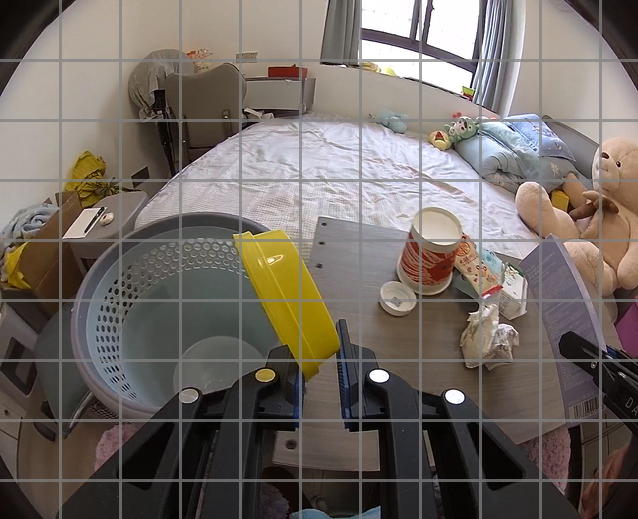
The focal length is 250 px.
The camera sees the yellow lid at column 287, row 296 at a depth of 82 mm.
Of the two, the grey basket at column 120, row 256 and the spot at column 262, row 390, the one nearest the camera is the spot at column 262, row 390.
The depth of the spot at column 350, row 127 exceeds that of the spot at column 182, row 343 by 820 mm.
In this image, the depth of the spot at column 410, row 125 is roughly 1467 mm.
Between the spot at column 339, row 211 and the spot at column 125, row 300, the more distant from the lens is the spot at column 339, row 211.
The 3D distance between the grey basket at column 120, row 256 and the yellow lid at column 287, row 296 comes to 292 mm.
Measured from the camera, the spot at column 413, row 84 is 1263 mm away.
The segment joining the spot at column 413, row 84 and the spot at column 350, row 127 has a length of 703 mm.
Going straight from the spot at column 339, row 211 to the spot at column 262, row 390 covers 525 mm.
